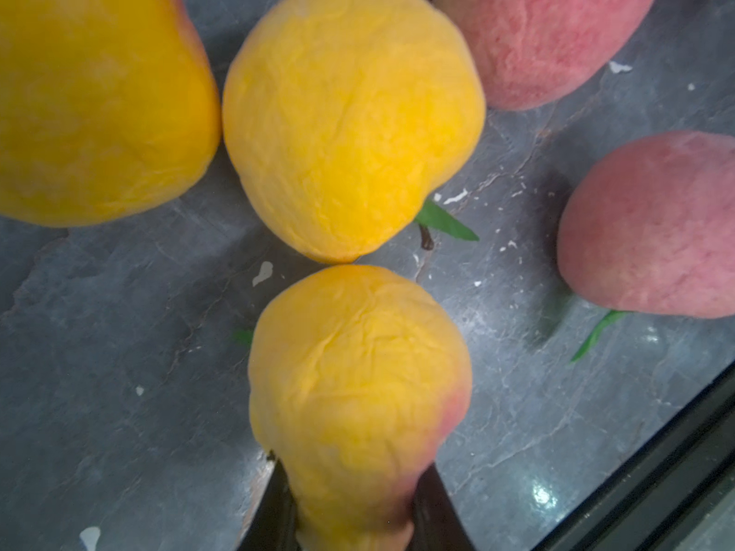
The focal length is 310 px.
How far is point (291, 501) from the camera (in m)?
0.07
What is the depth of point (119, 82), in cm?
6.8
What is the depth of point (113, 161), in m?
0.07
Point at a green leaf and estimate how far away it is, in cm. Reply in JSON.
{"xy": [432, 216], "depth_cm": 15.0}
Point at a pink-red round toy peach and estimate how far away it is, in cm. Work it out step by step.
Location: (678, 235)
Edges: (671, 314), (688, 131)
Span in the image = sqrt((688 - 671)^2 + (314 - 131)^2) = 184 px
Actual span: about 6.9 cm
Distance = focal length * actual span / span in the image = 310 * 6.9 / 184 = 11.6 cm
